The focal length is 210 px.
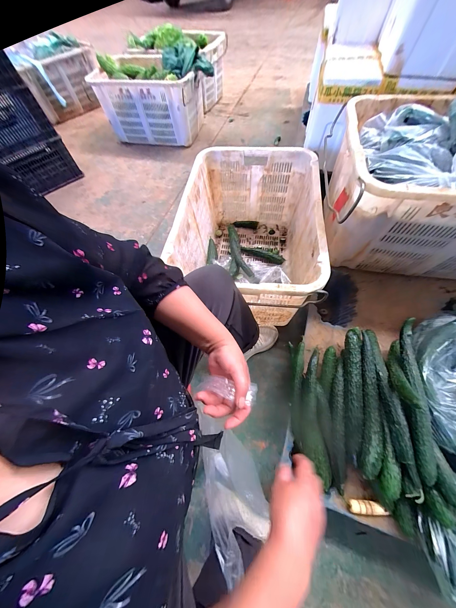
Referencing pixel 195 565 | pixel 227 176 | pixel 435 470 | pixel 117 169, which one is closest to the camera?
pixel 435 470

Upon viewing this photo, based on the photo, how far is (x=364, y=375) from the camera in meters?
0.540

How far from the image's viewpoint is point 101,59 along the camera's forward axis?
4.148 ft

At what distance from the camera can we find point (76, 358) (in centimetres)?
16.8

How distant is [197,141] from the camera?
144.9 cm

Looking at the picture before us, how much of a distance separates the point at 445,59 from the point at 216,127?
3.875 feet

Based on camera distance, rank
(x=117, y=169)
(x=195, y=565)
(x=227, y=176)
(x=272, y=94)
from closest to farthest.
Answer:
(x=195, y=565), (x=227, y=176), (x=117, y=169), (x=272, y=94)

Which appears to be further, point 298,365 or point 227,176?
point 227,176

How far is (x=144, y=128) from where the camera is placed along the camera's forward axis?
134.5 centimetres

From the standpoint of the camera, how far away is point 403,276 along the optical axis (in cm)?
78.5

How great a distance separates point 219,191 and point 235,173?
116 mm

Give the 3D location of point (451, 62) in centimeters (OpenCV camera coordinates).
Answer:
(79.2, -85.6, 75.1)

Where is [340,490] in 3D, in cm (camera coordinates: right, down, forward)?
(26.5, 44.1, 50.0)

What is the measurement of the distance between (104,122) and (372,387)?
2.200m

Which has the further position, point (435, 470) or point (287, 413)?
point (287, 413)

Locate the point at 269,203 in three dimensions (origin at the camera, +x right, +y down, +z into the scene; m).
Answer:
(0.207, -0.501, 1.056)

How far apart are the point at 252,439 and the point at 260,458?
0.199ft

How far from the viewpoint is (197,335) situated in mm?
362

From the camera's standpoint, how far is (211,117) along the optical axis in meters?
1.598

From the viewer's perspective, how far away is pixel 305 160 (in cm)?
83.5

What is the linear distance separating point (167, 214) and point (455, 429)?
1.349 m

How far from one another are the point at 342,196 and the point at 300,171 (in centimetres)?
30.3

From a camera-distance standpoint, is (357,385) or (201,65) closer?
(357,385)
